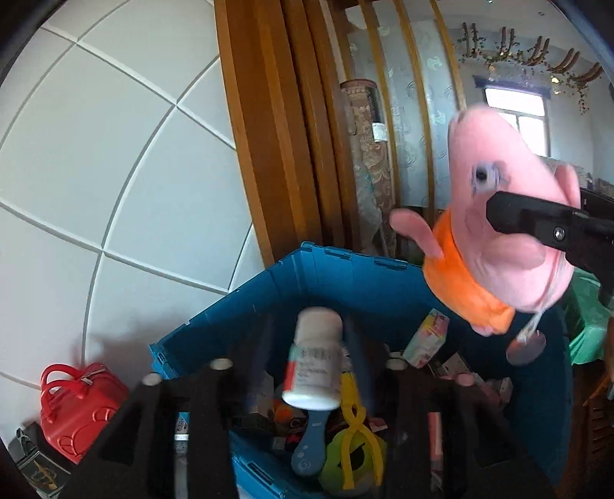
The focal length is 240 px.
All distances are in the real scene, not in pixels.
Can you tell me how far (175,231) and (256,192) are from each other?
249 millimetres

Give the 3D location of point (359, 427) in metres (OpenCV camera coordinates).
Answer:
(0.073, 0.227, 0.254)

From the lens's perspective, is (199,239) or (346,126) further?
(346,126)

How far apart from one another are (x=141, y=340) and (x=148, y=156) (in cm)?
48.7

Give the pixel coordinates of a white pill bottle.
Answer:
(316, 360)

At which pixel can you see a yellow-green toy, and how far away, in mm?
(354, 445), 234 mm

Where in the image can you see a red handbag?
(76, 406)

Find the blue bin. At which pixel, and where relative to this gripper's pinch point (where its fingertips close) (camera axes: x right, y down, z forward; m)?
[346, 277], offset (0.087, 0.003, 0.364)

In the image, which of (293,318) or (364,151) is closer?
(293,318)

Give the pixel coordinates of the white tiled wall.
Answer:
[95,172]

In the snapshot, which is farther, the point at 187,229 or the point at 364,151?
the point at 364,151

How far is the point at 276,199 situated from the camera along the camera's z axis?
0.681m

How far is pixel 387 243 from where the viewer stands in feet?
3.974

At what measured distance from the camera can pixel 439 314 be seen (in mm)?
341

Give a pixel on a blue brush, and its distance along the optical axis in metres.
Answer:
(307,448), 0.268 metres

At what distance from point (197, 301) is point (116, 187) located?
0.401 meters

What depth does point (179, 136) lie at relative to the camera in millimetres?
504

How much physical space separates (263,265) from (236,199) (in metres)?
0.260

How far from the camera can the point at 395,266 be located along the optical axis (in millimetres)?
411

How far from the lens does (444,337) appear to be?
0.312 meters

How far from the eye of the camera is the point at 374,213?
3.335 ft

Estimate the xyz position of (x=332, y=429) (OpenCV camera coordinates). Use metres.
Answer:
(0.041, 0.265, 0.297)

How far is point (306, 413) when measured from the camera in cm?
35.6
